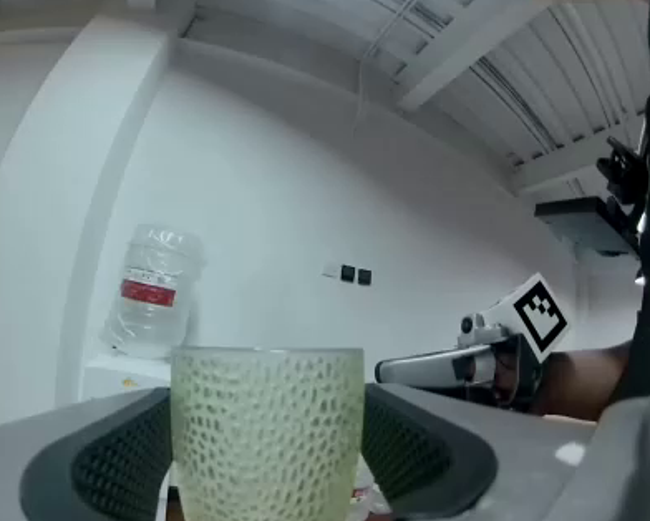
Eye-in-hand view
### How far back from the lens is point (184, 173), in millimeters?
roughly 1107 mm

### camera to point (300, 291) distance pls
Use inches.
roughly 53.8 in

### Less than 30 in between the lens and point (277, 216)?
no

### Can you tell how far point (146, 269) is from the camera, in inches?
roughly 25.1 in

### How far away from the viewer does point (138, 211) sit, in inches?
roughly 37.9 in

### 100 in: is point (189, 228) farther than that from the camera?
no

